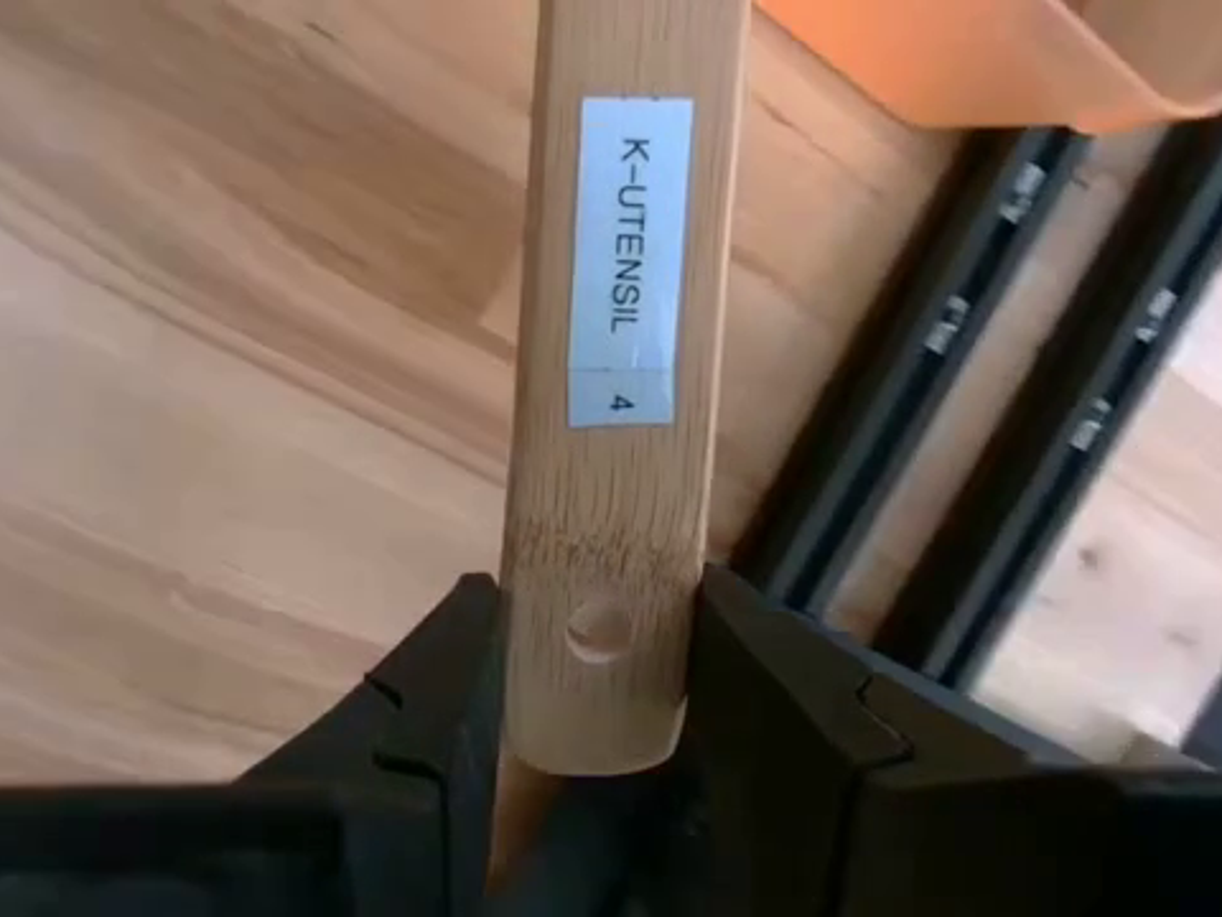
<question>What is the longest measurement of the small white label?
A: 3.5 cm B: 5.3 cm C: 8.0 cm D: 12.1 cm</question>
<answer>A</answer>
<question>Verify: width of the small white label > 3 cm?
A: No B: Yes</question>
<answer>A</answer>
